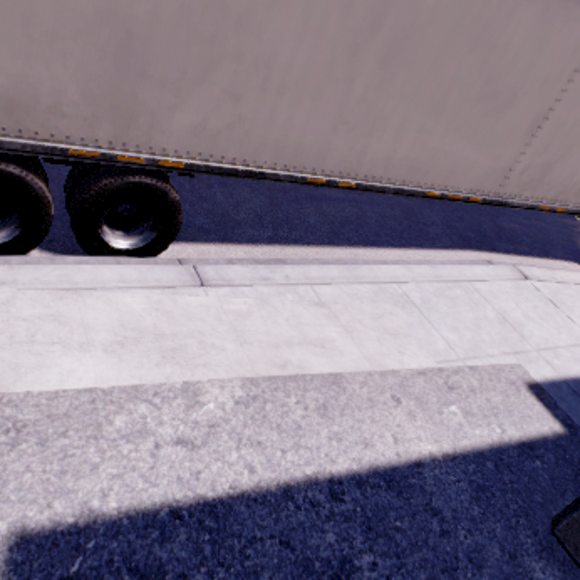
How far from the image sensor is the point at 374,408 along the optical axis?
14.4 feet

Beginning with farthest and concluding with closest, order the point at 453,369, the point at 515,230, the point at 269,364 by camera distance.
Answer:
the point at 515,230
the point at 453,369
the point at 269,364

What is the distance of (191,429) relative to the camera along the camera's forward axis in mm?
3444

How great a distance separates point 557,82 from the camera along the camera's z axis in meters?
6.51

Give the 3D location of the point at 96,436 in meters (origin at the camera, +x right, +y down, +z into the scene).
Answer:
(-1.15, 0.87, 3.13)

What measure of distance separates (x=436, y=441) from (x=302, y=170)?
9.92 ft

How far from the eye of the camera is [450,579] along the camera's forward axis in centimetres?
340

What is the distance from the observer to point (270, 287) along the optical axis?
5578 millimetres

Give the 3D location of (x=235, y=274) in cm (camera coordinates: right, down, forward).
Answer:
(-57, -17, 551)

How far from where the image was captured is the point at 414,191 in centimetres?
668

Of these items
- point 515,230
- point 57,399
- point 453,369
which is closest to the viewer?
point 57,399

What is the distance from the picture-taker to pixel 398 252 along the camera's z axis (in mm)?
7782

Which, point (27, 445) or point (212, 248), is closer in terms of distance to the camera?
point (27, 445)

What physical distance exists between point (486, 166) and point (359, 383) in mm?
3887

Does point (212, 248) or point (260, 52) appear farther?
point (212, 248)

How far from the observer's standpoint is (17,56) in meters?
3.86

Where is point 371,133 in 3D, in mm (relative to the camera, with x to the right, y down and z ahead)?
(857, -1682, 5798)

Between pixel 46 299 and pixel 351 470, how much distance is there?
2.55 meters

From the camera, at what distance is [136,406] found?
11.2 feet

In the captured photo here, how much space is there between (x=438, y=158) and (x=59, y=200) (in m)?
4.45

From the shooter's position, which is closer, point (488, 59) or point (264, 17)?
point (264, 17)

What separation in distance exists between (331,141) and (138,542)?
4246 mm

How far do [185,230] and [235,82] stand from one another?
2.11 meters
